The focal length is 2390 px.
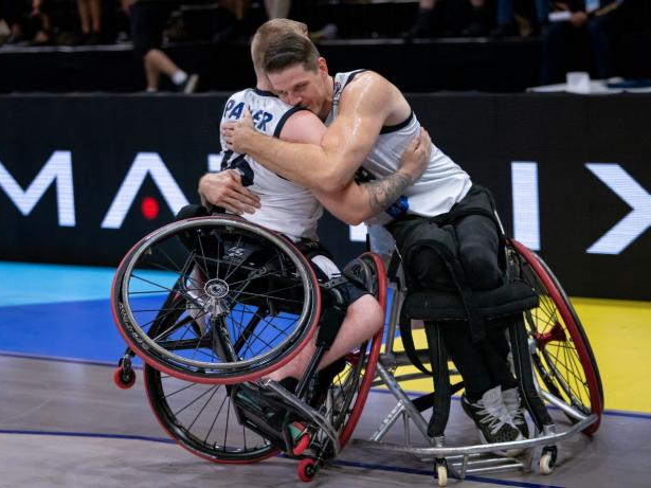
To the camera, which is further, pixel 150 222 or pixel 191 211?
pixel 150 222

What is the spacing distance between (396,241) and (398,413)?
0.58m

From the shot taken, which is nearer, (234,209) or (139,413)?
(234,209)

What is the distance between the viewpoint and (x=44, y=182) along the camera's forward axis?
1550 cm

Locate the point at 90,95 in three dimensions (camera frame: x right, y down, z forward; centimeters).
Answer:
(-149, -94, 1517)

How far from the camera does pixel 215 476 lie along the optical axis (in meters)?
7.98

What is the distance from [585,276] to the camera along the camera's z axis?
40.9 feet

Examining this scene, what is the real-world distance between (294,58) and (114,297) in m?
1.00

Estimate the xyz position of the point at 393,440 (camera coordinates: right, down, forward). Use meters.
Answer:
(0.25, 0.72, 8.67)

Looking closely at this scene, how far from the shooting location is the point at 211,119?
14278mm

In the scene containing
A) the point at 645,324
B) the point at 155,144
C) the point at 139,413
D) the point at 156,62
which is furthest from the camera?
the point at 156,62

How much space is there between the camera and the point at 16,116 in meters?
15.6

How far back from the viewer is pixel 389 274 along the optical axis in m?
8.09

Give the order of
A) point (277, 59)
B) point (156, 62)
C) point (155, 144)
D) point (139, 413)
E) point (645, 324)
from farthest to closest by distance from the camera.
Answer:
1. point (156, 62)
2. point (155, 144)
3. point (645, 324)
4. point (139, 413)
5. point (277, 59)

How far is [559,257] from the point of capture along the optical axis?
1253 cm

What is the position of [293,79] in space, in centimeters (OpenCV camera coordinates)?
(-10, -52, 754)

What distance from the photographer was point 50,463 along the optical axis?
8374 mm

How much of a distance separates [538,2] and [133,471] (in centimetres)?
1019

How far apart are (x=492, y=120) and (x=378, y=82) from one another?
499 cm

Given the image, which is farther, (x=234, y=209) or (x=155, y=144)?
(x=155, y=144)

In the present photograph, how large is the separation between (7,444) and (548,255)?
14.5ft

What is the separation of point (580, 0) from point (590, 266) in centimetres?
472

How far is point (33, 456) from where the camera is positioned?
853 cm
